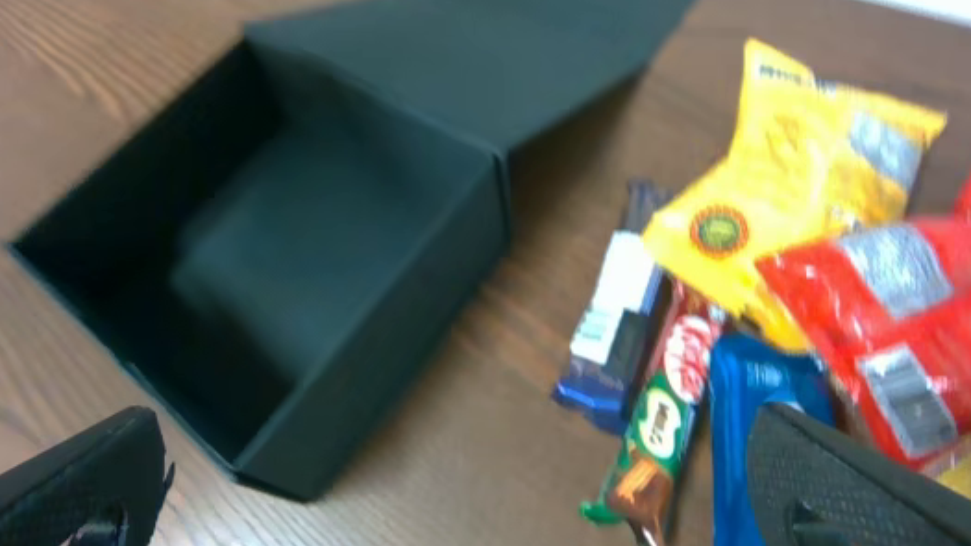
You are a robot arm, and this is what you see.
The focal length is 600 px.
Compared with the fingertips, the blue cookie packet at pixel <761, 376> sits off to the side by 5 inches right.
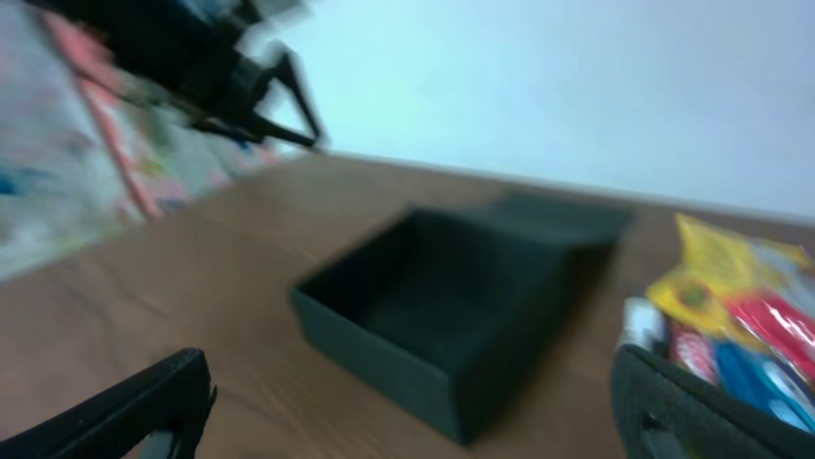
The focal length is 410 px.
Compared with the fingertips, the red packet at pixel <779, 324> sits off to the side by 11 inches right.
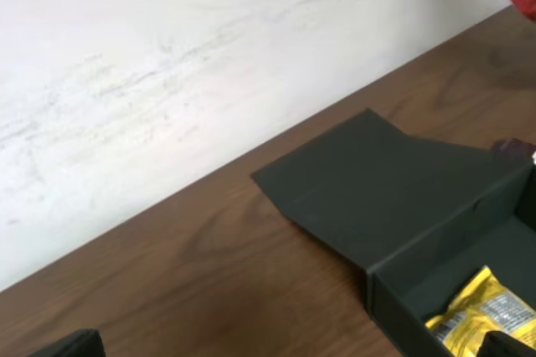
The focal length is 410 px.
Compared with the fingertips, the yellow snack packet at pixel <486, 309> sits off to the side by 7 inches right.
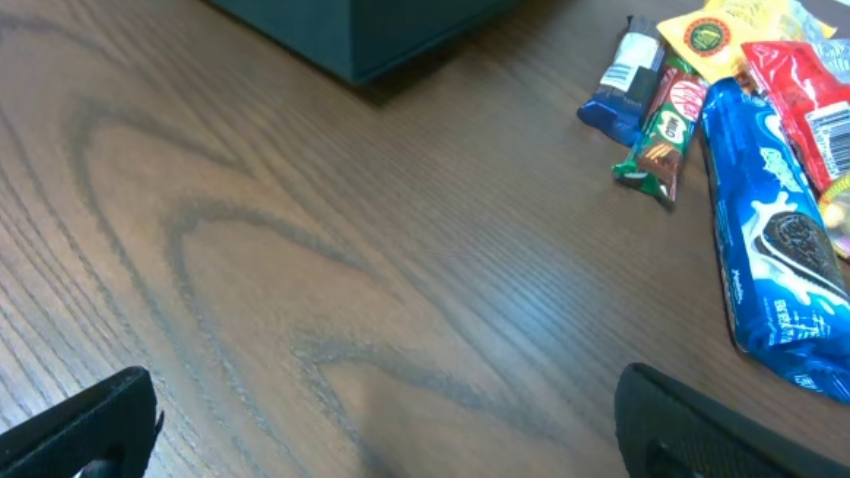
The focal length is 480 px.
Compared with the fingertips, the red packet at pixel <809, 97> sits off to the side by 10 inches right.
